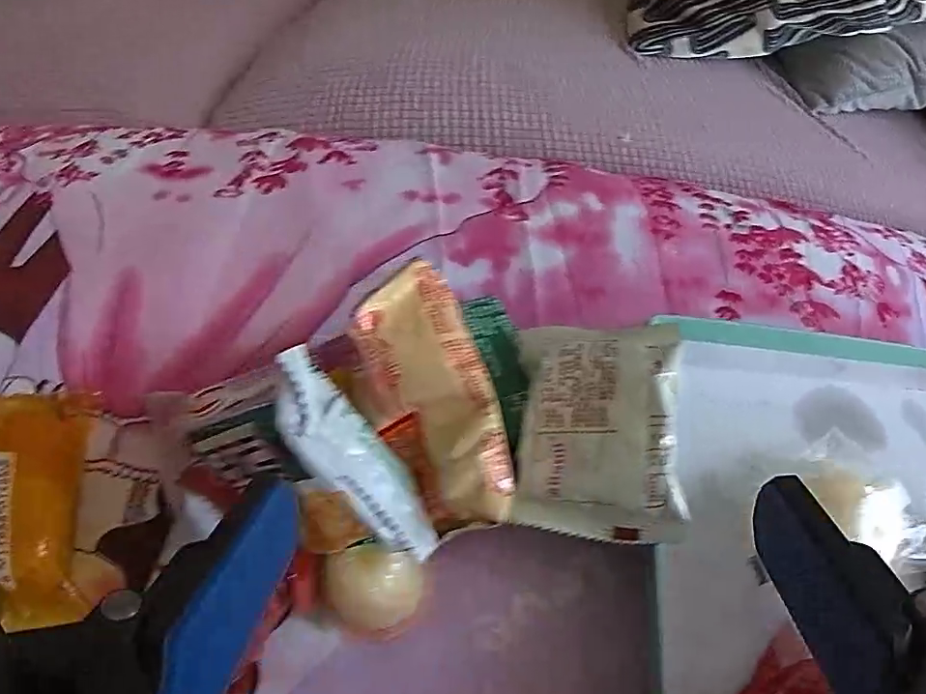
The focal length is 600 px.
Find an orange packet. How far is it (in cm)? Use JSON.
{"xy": [28, 505], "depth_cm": 14.5}
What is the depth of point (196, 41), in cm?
47.4
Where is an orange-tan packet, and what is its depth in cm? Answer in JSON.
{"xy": [439, 389], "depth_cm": 18.1}
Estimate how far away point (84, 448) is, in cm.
19.3
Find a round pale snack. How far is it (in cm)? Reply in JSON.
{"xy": [371, 587], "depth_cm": 16.5}
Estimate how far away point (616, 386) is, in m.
0.20
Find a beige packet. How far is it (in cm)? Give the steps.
Location: (603, 437)
Edges: (520, 434), (675, 434)
Apparent span = 675 - 520 = 155 px
Actual span ≈ 5.3 cm
Depth = focal length × actual span / apparent span = 600 × 5.3 / 155 = 20.5 cm
